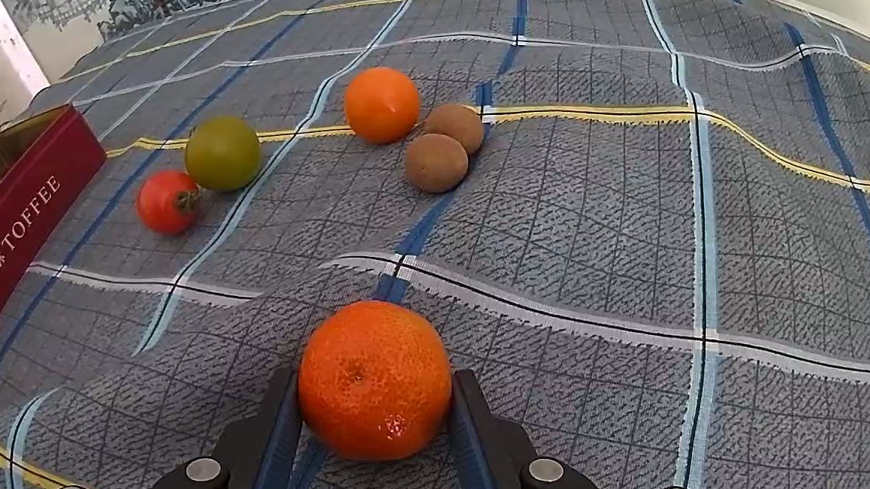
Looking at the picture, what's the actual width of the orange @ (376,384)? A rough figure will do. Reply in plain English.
The estimated width of the orange @ (376,384) is 4 centimeters.
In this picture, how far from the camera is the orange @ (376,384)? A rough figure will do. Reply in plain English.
The distance between the camera and the orange @ (376,384) comes out to 10 centimeters.
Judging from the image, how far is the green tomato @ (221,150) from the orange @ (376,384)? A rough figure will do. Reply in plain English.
Measured point to point, the green tomato @ (221,150) and the orange @ (376,384) are 15 centimeters apart.
